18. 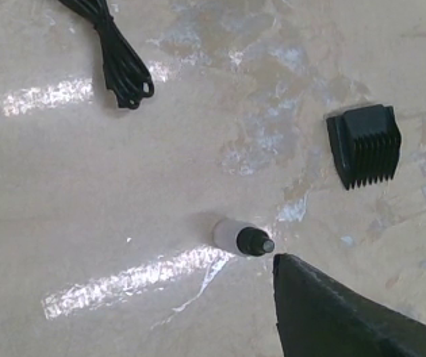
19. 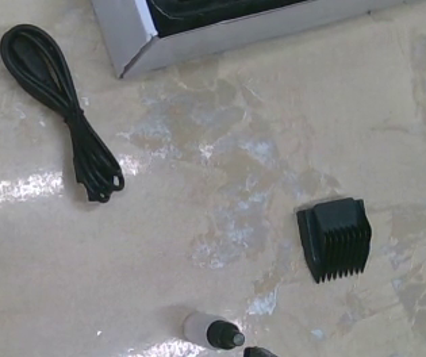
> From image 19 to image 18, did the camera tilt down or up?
Down
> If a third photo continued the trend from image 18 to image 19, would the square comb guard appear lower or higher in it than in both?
Lower
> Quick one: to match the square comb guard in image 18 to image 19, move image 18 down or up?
Down
